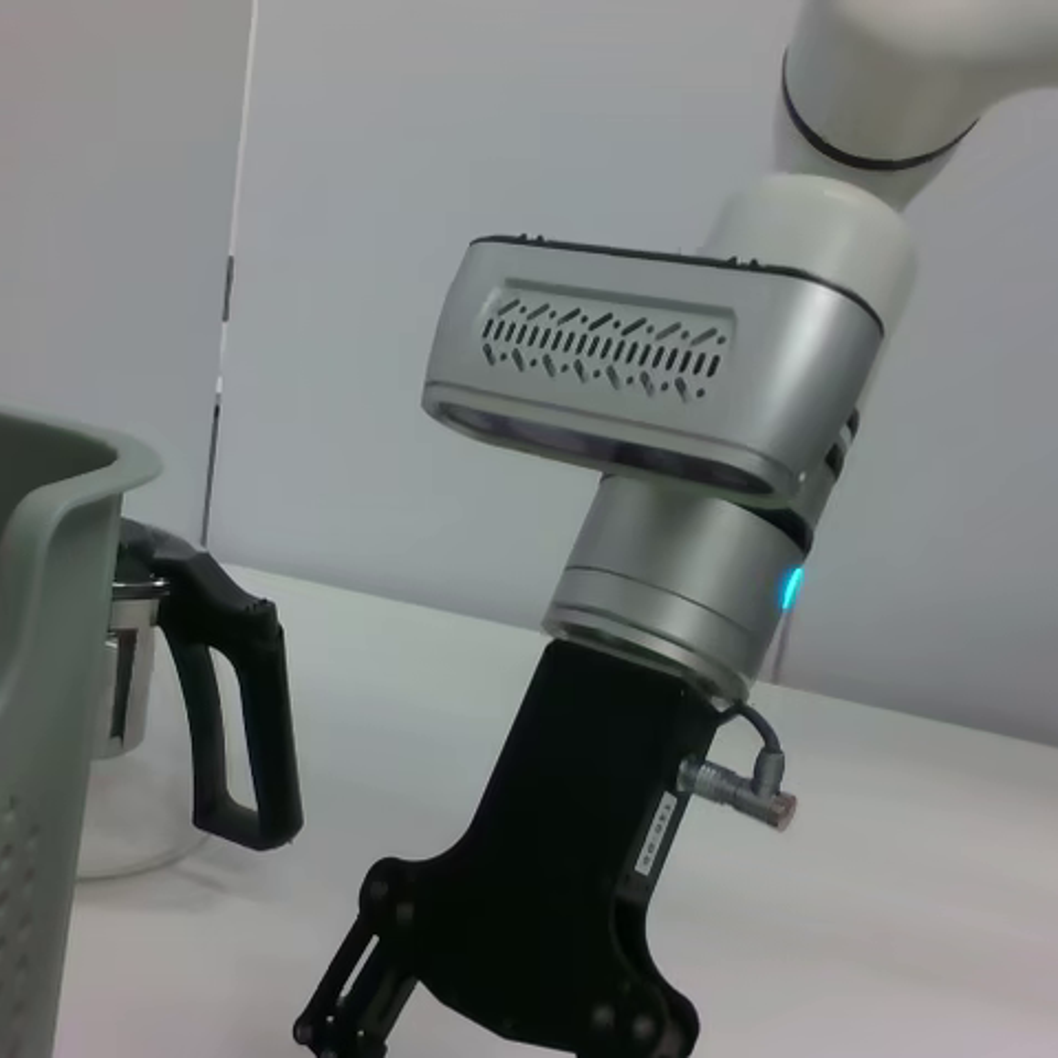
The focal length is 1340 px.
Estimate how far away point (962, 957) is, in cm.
53.9
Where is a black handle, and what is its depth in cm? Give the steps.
Position in the image: (210, 616)
Opposite edges: (188, 544), (271, 846)
Size in the image = sqrt((271 - 188)^2 + (846 - 544)^2) = 313 px
True size ≈ 11.4 cm
Depth = focal length * true size / size in the image = 1340 * 11.4 / 313 = 48.8 cm
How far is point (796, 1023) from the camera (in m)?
0.476
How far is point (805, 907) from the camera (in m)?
0.559
